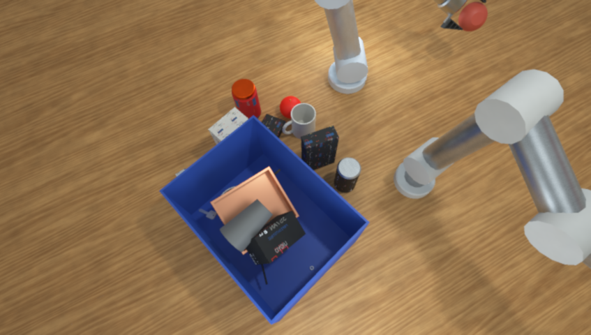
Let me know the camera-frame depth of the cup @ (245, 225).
74.5 cm.
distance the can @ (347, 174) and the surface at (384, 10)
78.5 cm.
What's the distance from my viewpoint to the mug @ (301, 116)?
108.3 cm.
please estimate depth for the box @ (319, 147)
89.8 cm.
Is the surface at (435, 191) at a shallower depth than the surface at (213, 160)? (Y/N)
N.
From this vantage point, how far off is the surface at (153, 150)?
107.7 cm.
